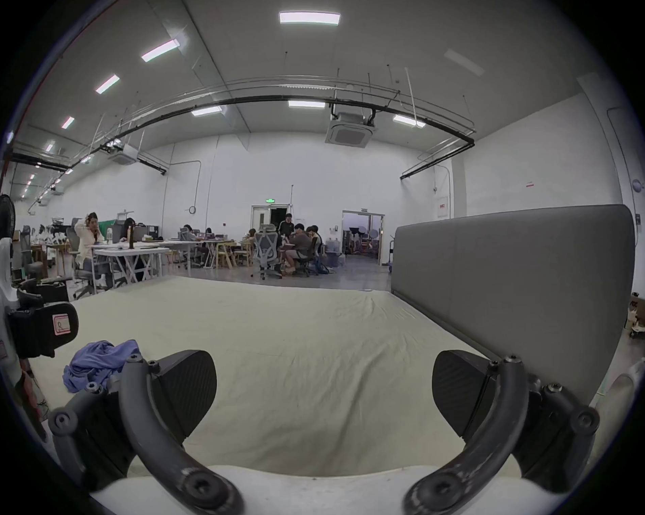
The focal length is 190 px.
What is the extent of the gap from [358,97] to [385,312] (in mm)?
5934

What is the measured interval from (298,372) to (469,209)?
26.604 feet

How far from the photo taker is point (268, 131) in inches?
261.49

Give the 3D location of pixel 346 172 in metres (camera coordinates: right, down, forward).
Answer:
(0.963, -3.362, 7.123)

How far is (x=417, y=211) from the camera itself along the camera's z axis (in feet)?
24.469

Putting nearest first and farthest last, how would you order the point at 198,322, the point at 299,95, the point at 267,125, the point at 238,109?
1. the point at 198,322
2. the point at 299,95
3. the point at 238,109
4. the point at 267,125

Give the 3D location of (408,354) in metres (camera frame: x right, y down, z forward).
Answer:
(0.293, 0.334, 0.564)

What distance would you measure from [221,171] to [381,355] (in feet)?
27.674

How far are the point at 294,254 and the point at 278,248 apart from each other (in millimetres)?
574

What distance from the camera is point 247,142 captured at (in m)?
6.492

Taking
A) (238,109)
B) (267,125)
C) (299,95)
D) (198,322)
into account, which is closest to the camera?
(198,322)

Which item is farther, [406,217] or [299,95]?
[406,217]

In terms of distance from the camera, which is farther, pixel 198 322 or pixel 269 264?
pixel 269 264

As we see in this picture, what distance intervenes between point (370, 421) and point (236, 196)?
312.00 inches

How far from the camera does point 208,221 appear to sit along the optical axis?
6.826 meters

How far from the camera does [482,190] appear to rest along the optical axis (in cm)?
501.8

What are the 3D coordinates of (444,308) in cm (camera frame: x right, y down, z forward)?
(57.8, 24.1, 77.5)

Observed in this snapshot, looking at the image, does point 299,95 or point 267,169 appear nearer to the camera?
point 299,95

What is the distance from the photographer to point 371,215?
292.65 inches

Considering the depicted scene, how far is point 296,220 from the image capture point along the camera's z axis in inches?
282.00

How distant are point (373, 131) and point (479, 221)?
4013mm

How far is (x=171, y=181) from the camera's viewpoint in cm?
646.8

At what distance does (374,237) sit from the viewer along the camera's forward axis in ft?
25.392
